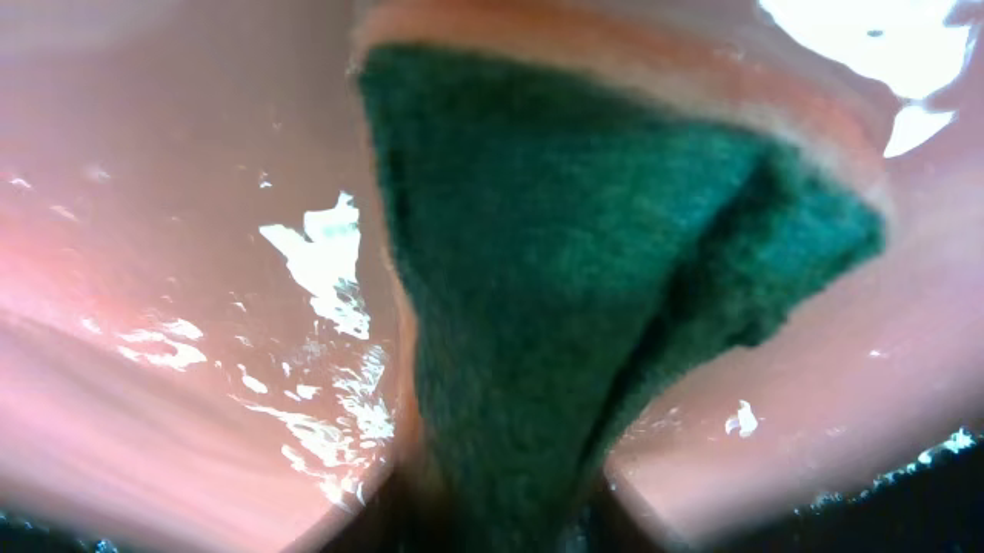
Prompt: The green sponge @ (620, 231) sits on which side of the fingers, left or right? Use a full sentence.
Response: The green sponge @ (620, 231) lies to the gripper's right.

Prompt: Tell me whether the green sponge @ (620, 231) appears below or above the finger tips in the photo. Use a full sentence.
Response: The green sponge @ (620, 231) appears above the finger tips in the photo.

